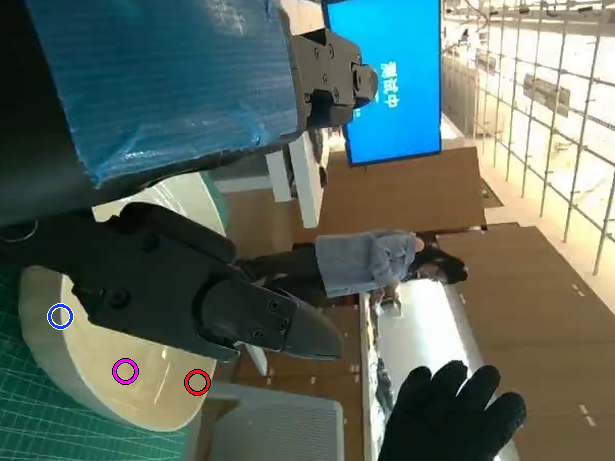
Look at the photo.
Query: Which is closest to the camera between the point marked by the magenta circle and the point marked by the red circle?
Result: the point marked by the magenta circle
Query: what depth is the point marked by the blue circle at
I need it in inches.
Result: 8.9 in
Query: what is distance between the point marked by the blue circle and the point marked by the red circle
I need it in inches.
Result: 7.7 in
